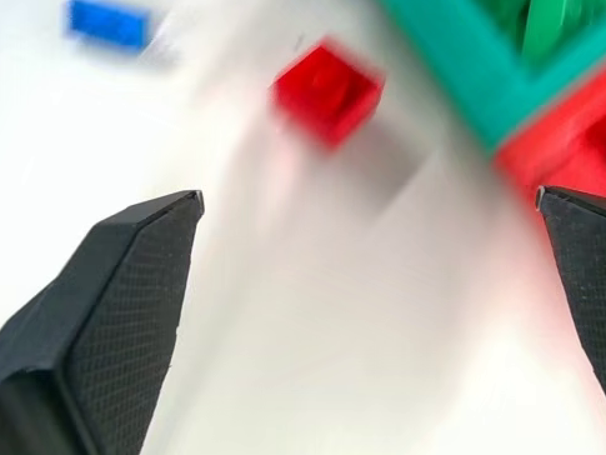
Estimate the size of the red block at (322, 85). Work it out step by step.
Actual size ≈ 3.6 cm
Edge pixels: (295, 63), (365, 119)
Size in pixels = sqrt((365 - 295)^2 + (119 - 63)^2) = 90 px
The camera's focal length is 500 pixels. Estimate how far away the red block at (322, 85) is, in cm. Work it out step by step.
Distance from the camera = focal length * actual size / size in pixels = 500 * 3.6 / 90 = 20.0 cm
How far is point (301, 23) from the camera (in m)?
0.242
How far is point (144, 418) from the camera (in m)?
0.073
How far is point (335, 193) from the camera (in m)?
0.196
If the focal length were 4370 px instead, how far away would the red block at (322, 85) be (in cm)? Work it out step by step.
Distance from the camera = focal length * actual size / size in pixels = 4370 * 3.6 / 90 = 174.8 cm
